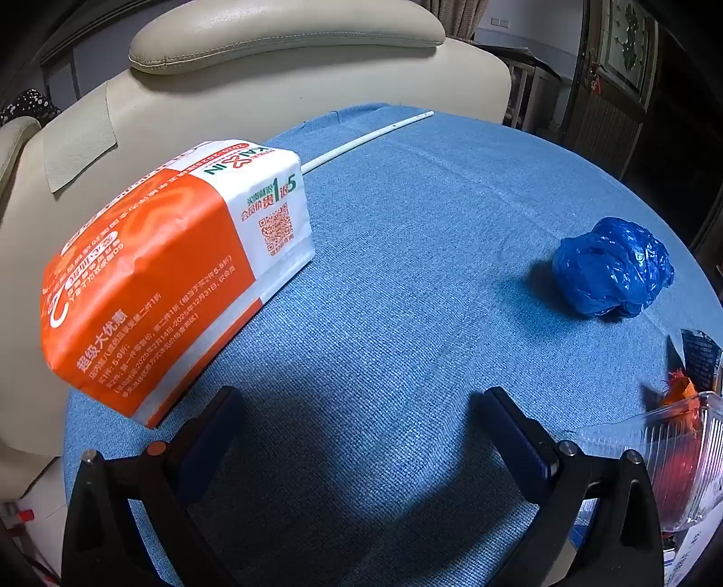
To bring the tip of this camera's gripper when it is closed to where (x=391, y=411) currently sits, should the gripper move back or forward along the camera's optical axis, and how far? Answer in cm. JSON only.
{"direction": "back", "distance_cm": 2.8}

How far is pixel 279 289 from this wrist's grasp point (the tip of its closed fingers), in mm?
61

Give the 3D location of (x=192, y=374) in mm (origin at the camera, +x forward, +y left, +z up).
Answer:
(104, 74, -28)

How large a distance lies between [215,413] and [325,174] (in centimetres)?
20.0

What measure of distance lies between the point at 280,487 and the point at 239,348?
64mm

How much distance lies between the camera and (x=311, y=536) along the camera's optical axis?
0.074 m

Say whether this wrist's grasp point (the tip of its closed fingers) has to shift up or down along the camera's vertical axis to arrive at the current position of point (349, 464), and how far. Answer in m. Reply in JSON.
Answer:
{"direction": "down", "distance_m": 0.022}

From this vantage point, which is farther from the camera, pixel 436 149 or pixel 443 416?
pixel 436 149

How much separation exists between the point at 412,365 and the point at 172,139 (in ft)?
1.238

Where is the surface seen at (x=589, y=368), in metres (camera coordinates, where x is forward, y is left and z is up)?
(0.108, -0.121, -0.031)

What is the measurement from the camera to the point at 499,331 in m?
0.123

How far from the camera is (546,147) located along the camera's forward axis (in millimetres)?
328

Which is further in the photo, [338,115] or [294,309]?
[338,115]

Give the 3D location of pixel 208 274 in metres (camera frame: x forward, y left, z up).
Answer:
(0.092, 0.057, 0.013)

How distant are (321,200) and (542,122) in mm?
2129

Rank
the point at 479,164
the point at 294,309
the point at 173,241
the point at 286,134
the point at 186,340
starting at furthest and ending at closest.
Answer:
the point at 286,134 → the point at 479,164 → the point at 294,309 → the point at 186,340 → the point at 173,241

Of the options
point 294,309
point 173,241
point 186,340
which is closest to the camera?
point 173,241

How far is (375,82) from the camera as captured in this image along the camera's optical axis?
349 mm

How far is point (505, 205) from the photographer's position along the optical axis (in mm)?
192

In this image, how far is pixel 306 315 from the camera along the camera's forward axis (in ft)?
0.421

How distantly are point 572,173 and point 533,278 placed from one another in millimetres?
286

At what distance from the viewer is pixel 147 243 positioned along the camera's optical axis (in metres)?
0.067

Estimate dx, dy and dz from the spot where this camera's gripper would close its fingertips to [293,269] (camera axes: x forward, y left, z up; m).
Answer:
(0.005, 0.033, 0.055)

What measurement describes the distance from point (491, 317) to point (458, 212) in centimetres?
9.0

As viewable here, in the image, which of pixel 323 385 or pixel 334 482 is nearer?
pixel 334 482

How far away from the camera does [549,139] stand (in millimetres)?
1261

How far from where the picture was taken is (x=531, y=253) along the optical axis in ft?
0.518
